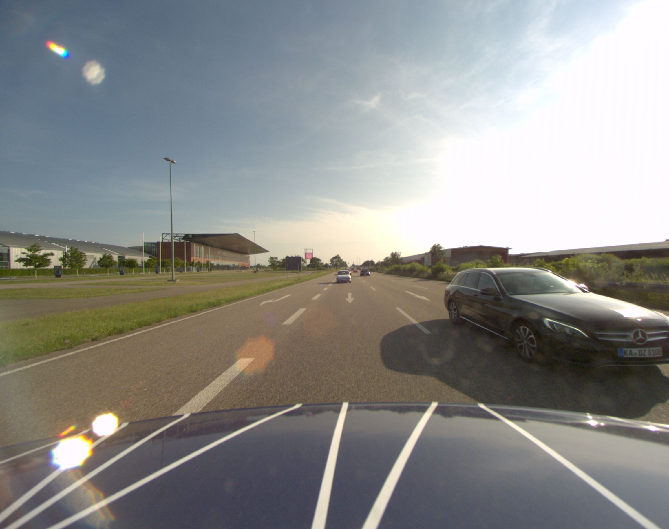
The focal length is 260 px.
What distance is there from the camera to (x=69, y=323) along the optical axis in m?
9.72

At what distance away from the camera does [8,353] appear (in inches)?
257

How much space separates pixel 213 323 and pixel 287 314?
2.47m

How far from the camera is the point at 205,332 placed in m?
7.61

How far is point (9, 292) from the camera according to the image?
27.5m

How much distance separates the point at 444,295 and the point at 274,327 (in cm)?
494

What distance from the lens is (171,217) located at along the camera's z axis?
143 feet

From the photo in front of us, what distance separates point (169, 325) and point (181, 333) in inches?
61.5

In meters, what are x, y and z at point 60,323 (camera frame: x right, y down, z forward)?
(-9.87, 2.14, 9.98)

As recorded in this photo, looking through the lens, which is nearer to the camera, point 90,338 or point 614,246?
point 90,338

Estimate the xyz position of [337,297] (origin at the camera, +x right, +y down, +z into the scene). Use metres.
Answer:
(0.23, 1.91, 15.20)

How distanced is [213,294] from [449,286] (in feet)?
55.3

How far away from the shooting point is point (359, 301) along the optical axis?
12.9 meters

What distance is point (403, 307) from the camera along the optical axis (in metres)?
10.6

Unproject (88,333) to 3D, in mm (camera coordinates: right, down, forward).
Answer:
(-7095, 1997, 7931)

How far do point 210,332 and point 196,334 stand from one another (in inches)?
14.9

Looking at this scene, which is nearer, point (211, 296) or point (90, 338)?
point (90, 338)

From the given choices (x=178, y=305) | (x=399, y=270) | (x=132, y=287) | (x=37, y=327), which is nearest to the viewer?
(x=37, y=327)

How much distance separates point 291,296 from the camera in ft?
55.3

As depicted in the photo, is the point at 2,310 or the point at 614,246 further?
the point at 614,246

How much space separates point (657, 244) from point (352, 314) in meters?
85.2

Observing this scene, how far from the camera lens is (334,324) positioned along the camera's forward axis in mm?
7849

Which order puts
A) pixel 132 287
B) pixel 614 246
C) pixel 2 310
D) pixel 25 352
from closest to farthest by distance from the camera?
pixel 25 352 < pixel 2 310 < pixel 132 287 < pixel 614 246
